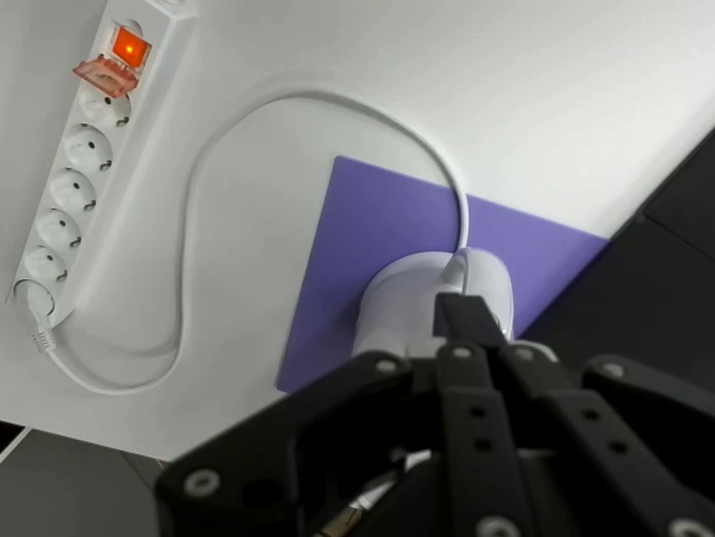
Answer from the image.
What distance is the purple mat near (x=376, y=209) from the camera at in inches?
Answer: 17.9
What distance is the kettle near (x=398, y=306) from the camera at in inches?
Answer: 15.7
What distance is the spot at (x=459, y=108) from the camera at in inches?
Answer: 16.0
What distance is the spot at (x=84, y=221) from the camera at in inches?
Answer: 18.2
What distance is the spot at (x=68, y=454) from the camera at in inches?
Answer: 46.4
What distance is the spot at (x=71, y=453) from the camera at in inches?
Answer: 46.6
